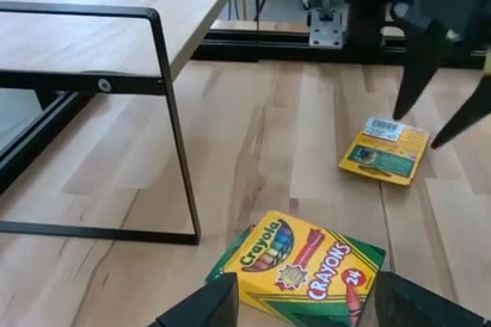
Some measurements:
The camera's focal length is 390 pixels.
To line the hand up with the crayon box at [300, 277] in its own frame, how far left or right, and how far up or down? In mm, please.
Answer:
Right by 8 mm, down by 73 mm.
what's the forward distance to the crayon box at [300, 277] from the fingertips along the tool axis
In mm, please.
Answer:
139 mm.
